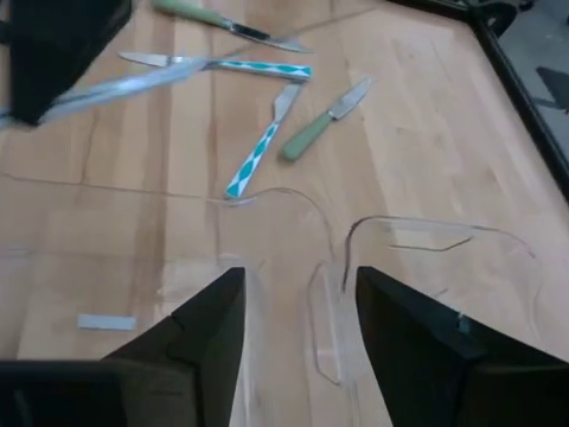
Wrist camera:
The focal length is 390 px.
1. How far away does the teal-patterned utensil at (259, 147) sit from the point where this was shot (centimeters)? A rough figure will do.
40
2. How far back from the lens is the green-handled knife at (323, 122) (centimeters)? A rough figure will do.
46
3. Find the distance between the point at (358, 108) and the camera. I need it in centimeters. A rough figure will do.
50
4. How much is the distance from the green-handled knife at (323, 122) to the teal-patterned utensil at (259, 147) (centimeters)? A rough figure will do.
10
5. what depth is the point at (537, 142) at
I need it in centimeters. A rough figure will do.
59
